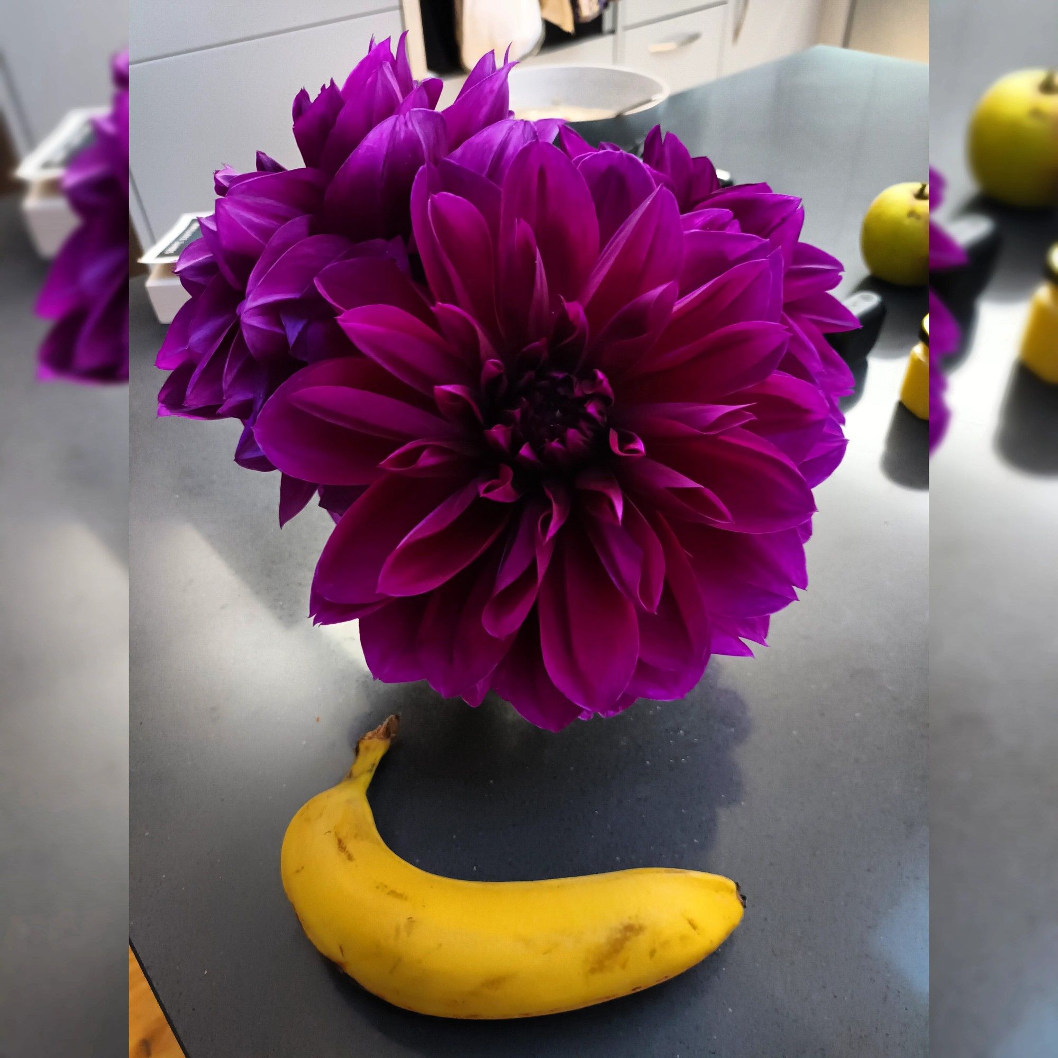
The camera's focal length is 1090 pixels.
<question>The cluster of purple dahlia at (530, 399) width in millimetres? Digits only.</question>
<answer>213</answer>
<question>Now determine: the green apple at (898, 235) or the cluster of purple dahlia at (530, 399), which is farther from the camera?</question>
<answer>green apple</answer>
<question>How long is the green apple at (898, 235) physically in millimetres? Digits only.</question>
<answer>69</answer>
